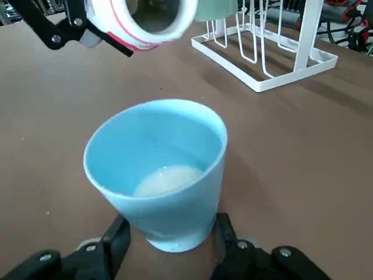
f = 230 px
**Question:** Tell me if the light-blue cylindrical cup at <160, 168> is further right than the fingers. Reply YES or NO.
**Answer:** NO

